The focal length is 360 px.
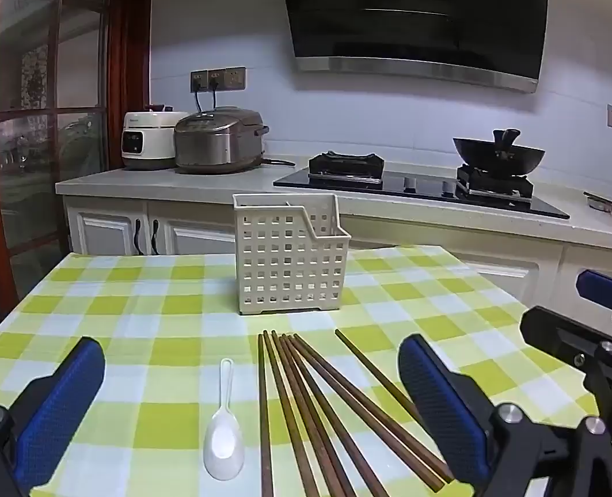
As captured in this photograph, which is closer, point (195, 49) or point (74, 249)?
point (74, 249)

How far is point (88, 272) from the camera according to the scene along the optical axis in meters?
0.548

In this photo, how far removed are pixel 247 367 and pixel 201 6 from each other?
1.526 m

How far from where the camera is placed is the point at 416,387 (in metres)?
0.102

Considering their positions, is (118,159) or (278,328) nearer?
(278,328)

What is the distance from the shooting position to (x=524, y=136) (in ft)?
3.752

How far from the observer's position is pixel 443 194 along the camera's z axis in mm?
841

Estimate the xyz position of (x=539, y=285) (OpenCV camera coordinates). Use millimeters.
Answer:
(590, 93, 747)

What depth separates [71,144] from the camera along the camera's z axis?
3.931ft

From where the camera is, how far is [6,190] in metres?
0.895

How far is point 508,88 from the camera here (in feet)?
3.619

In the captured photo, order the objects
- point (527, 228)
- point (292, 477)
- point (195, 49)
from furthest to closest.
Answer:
1. point (195, 49)
2. point (527, 228)
3. point (292, 477)

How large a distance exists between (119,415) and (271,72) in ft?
4.391

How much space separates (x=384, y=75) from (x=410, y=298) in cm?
99.1

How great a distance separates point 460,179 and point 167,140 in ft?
3.324

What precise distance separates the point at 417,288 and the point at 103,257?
582 mm

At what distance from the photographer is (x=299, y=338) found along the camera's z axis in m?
0.414

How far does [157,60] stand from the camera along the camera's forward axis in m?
1.369

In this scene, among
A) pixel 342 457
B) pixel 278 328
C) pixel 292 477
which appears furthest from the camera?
pixel 278 328

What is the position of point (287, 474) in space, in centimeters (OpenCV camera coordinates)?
(-0.8, 17.5, 23.6)

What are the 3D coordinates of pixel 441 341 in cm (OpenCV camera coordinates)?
(17.6, 11.8, 42.4)

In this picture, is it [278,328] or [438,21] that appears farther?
[438,21]

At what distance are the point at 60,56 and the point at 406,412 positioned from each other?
1571 millimetres
